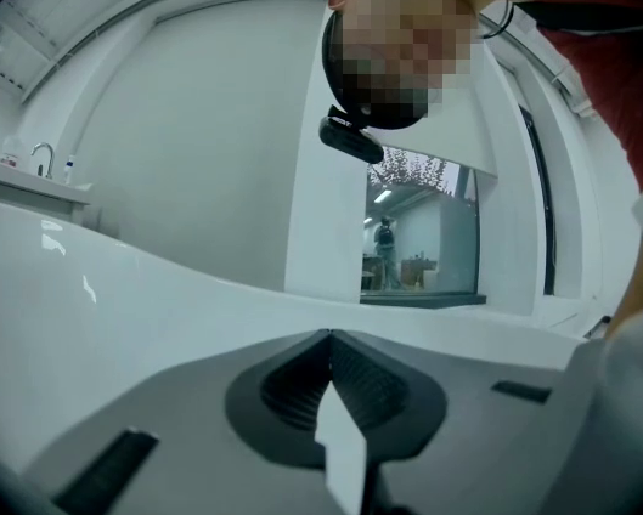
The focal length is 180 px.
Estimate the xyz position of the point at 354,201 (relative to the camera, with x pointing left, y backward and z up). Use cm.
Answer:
(-9.3, -50.1, 16.1)

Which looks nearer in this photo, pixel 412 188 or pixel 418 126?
pixel 418 126

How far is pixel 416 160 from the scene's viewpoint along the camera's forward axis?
87.9 centimetres

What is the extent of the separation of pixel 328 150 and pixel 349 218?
0.720 ft

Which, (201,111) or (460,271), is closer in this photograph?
(201,111)

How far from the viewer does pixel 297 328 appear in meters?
0.46

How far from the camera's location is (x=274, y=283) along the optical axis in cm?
67.8

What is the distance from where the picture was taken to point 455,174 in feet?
2.95

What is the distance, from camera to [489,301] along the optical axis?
791mm

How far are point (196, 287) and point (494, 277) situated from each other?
132.5 cm

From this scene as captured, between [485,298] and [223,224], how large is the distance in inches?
53.66

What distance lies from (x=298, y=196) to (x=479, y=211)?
3.541 ft

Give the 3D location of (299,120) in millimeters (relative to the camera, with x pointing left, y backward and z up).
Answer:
(101, -654, 575)

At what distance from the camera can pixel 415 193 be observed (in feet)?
2.97

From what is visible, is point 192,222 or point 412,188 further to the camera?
point 412,188

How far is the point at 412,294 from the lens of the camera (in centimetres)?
87.2

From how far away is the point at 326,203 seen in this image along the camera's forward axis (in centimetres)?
49.9

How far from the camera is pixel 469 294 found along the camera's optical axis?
0.87 meters

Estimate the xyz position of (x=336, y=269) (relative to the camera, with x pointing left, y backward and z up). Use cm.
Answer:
(-4.0, -50.4, -3.2)

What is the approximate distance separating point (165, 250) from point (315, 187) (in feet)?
2.19

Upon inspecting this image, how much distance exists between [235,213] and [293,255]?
0.34 m
